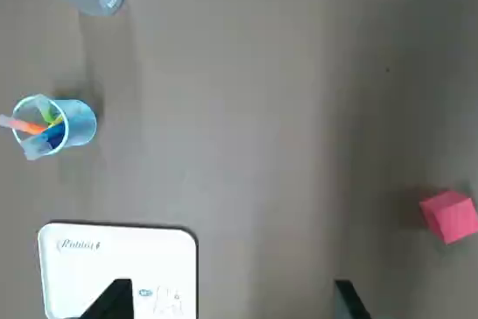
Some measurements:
Q: How much jaw opening does the red block require, in cm?
A: 8.0
Q: How far back from the lens is the red block, in cm?
A: 55.3
